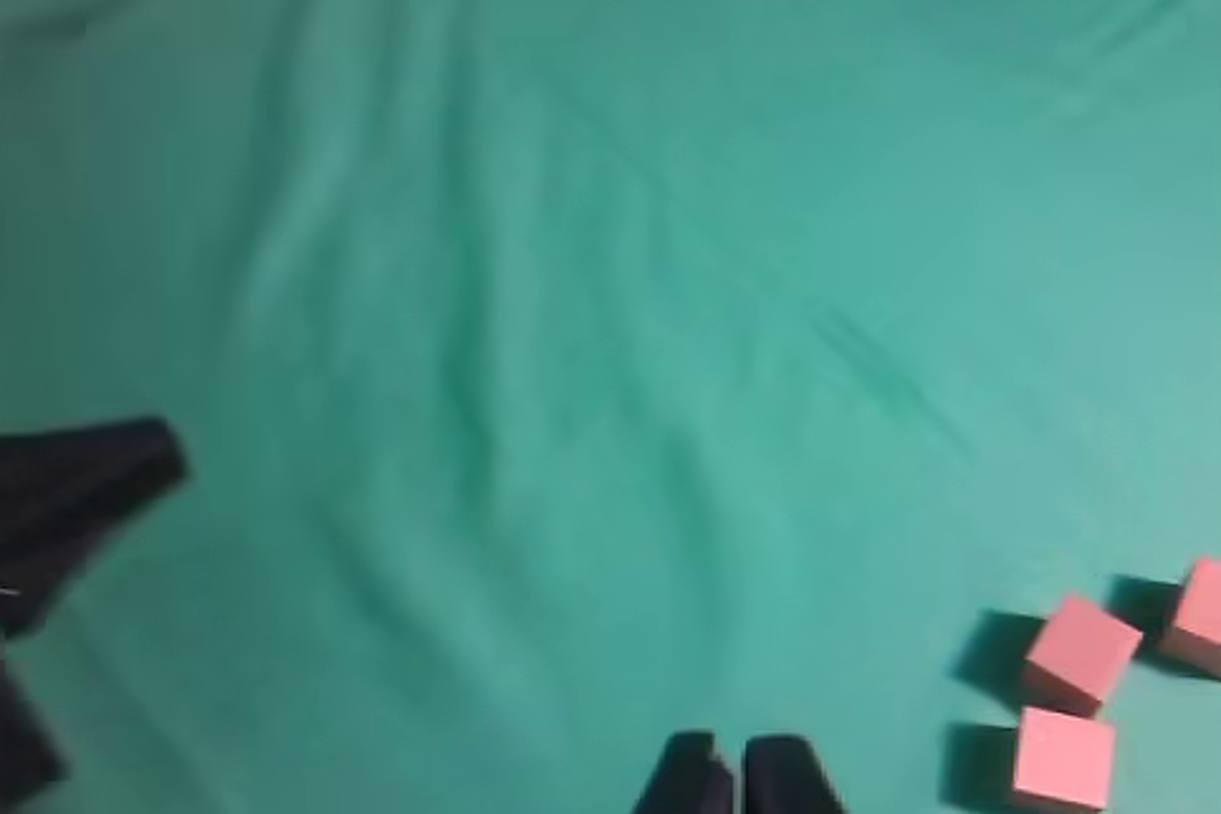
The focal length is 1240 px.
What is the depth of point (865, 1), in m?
0.657
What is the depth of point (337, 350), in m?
0.580
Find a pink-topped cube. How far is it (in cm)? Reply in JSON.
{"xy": [1083, 648], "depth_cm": 44.6}
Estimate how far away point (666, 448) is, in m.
0.537
